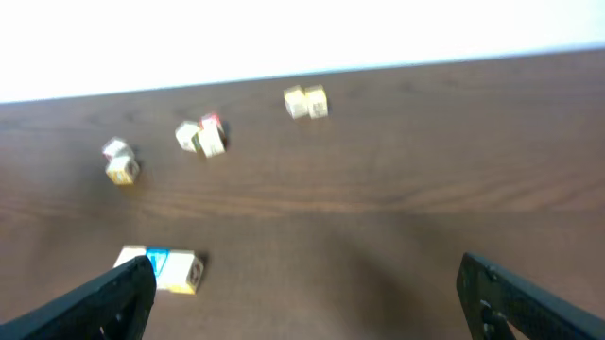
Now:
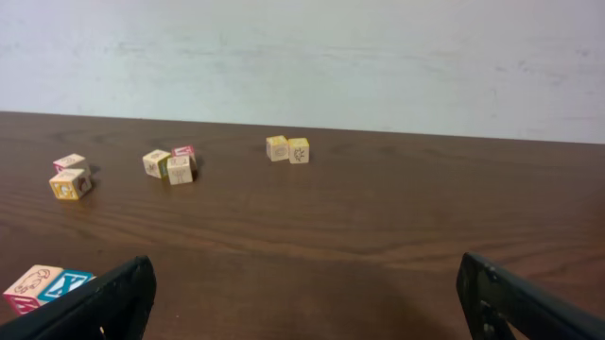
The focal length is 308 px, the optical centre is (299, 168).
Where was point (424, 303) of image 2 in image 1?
[443, 243]
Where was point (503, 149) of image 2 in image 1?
[529, 68]
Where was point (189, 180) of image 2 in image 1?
[221, 150]
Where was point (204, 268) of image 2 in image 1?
[253, 233]
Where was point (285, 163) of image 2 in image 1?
[305, 119]
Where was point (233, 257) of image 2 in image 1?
[275, 219]
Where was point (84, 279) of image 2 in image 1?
[163, 257]
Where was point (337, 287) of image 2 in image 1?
[366, 237]
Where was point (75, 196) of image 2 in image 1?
[129, 181]
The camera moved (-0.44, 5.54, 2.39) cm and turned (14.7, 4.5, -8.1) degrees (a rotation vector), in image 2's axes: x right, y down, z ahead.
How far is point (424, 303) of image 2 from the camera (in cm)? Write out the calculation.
Match in image 1: (443, 243)
Lens distortion: small
Without the rotation = (443, 243) rotated by (-14.7, -4.5, 8.1) degrees = (410, 350)
Shift in y = 350 - 303 = 47 px
Pixels from centre = 350 - 168 = 182 px
Depth = (focal length * move down - pixels from centre * move ahead) / shift = (308 * 5.54 - 182 * 2.39) / 47 = (1706.32 - 434.98) / 47 = 1271.34 / 47 = 27.0 cm
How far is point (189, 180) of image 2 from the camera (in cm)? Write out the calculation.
Match in image 1: (221, 150)
Lens distortion: small
Without the rotation = (221, 150) rotated by (-14.7, -4.5, 8.1) degrees = (191, 217)
Shift in y = 217 - 180 = 37 px
Pixels from centre = 217 - 168 = 49 px
Depth = (focal length * move down - pixels from centre * move ahead) / shift = (308 * 5.54 - 49 * 2.39) / 37 = (1706.32 - 117.11) / 37 = 1589.21 / 37 = 43.0 cm
